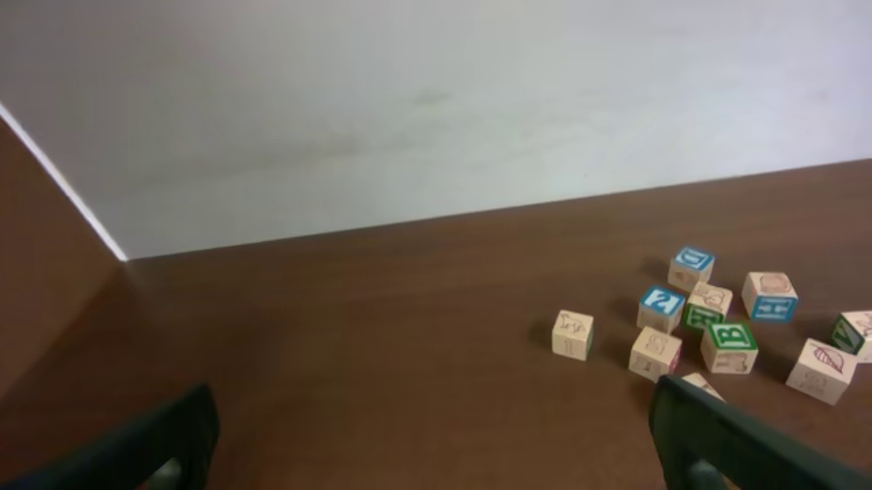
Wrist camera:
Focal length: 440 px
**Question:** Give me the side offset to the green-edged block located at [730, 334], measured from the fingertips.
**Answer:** right: 242 millimeters

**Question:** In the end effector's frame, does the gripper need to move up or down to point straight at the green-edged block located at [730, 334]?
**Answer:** down

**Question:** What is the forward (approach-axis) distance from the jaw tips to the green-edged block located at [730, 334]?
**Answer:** around 223 millimeters

